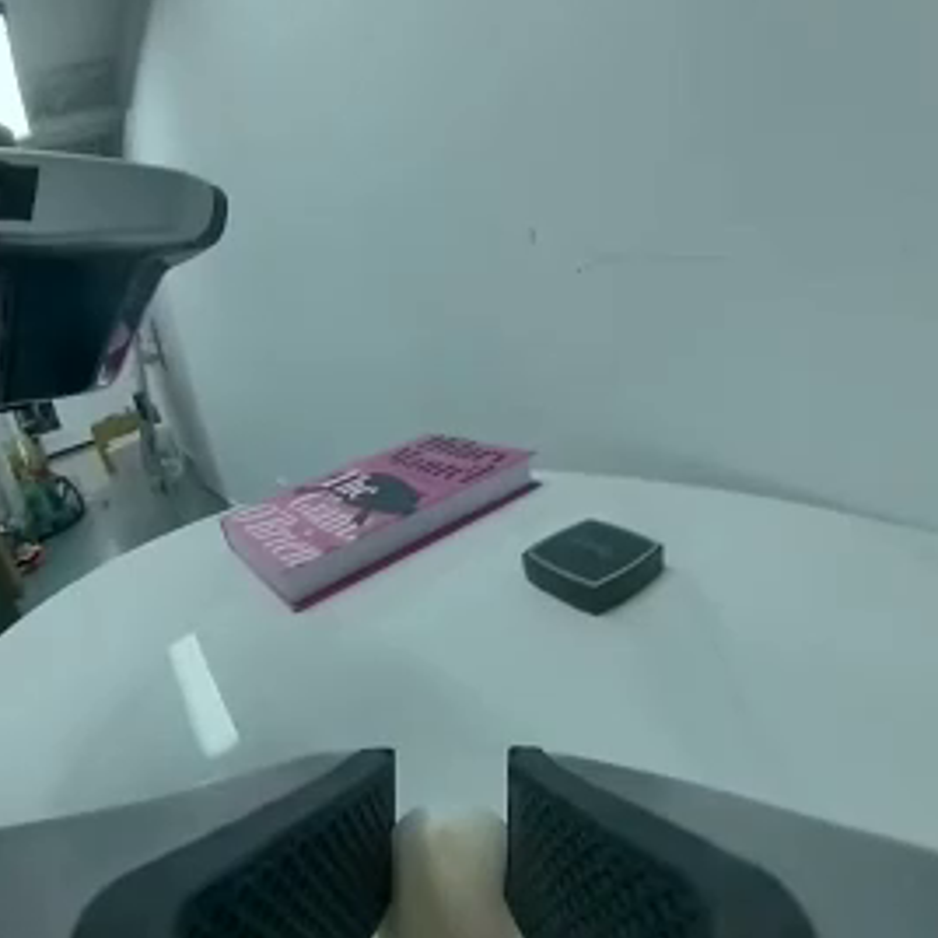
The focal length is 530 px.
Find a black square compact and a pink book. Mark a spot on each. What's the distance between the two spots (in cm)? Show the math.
Black square compact: pixel (596, 561), depth: about 30.1 cm
Pink book: pixel (379, 509), depth: about 40.4 cm
Difference across the image: about 14.2 cm
Depth difference = 40.4 - 30.1 = 10.3 cm
Straight-line distance = sqrt(difference across the image^2 + depth difference^2) = sqrt(14.2^2 + 10.3^2) = 17.5 cm
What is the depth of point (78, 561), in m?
2.77
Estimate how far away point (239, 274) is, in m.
1.31
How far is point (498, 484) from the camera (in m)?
0.44
